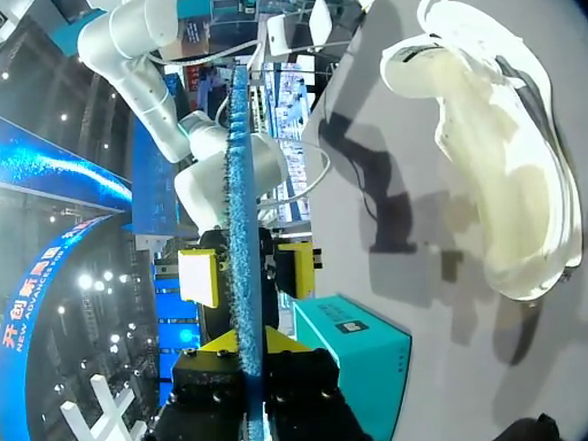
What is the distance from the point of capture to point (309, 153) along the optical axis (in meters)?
0.900

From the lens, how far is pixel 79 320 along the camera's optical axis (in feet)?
9.423

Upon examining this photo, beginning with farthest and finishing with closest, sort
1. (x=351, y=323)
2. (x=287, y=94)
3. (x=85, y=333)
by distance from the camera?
(x=85, y=333) → (x=287, y=94) → (x=351, y=323)

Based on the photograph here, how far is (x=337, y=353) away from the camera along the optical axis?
1.092ft

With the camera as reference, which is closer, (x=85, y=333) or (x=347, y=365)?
(x=347, y=365)

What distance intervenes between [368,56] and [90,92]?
5697 millimetres

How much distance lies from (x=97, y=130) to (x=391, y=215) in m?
5.659

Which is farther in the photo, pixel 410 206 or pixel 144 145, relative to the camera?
pixel 144 145

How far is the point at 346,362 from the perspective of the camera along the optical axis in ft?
1.045

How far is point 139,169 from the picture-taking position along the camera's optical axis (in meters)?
2.226

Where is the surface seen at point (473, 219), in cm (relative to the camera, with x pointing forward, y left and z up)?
(23.4, -21.7, 0.6)

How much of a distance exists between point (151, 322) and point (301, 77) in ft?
20.333

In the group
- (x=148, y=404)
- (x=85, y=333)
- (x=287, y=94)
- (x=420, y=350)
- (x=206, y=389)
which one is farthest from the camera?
(x=148, y=404)

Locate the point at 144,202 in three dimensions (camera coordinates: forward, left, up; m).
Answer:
(2.195, 1.553, 0.214)

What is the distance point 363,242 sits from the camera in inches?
21.14

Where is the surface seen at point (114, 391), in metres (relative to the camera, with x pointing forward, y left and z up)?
(3.140, 3.768, -3.629)

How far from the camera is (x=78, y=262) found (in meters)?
3.135

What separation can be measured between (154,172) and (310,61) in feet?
7.471

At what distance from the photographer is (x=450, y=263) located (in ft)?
0.903

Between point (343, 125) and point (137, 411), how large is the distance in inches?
266.91

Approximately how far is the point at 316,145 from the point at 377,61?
0.451 meters

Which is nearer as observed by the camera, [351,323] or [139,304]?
[351,323]

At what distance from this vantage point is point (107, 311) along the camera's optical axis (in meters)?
3.714
